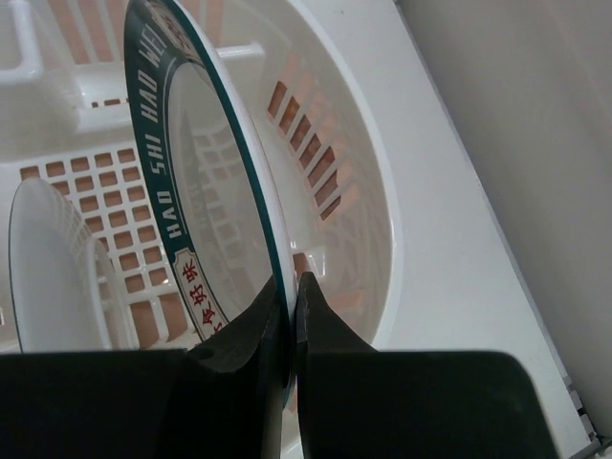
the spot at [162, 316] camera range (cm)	34.0
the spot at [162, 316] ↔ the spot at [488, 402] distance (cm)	34.8
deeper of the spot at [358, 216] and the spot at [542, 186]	spot at [542, 186]
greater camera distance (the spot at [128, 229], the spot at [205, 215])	spot at [128, 229]
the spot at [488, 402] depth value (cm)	3.1
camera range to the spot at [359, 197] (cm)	30.0
